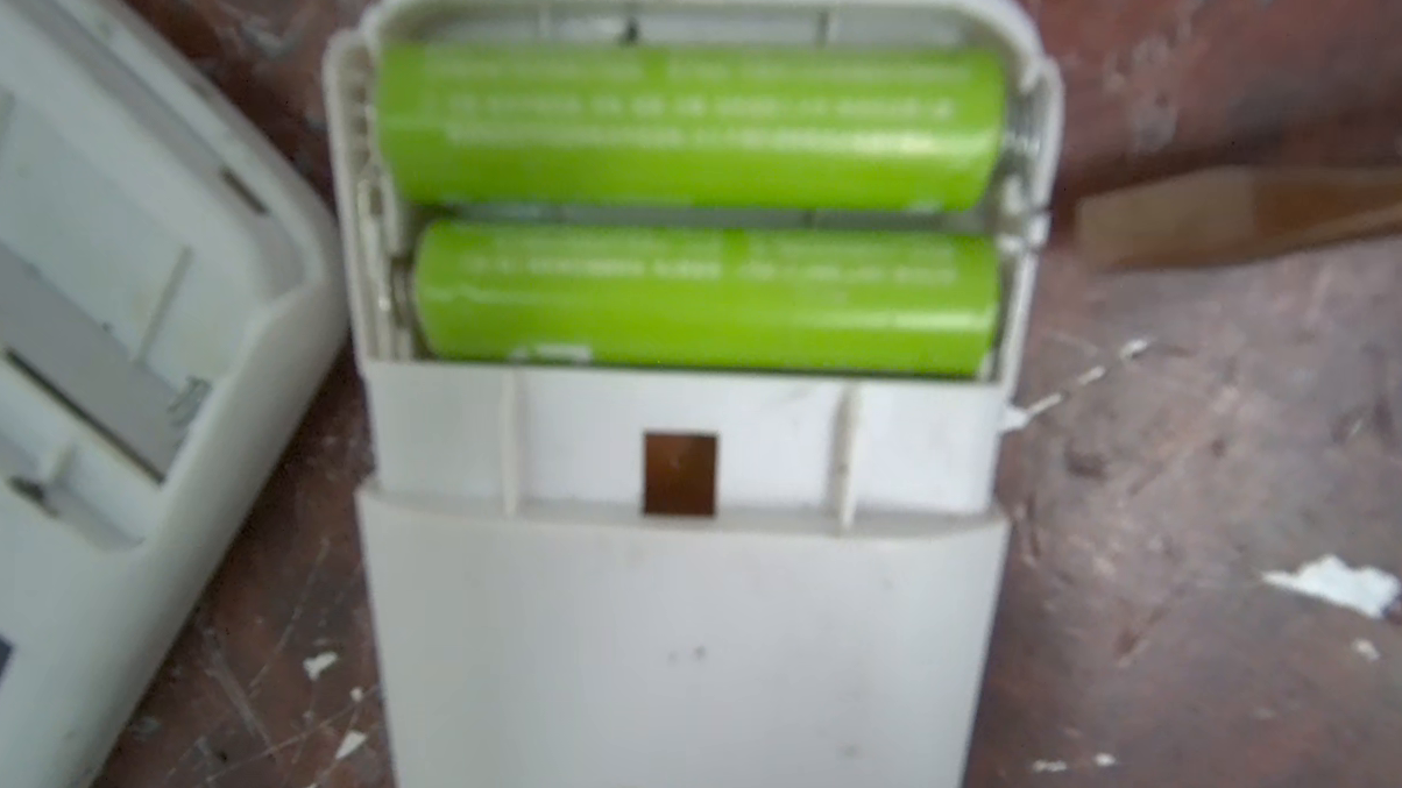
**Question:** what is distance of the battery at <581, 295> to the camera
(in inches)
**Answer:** 2.4

